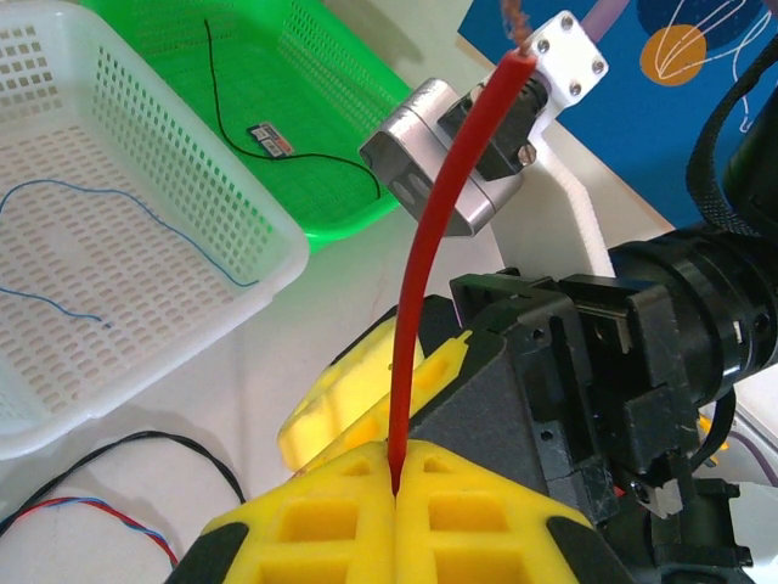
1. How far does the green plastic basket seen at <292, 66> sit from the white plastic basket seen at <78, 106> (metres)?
Approx. 0.269 m.
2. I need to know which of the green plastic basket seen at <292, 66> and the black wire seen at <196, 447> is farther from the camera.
The green plastic basket.
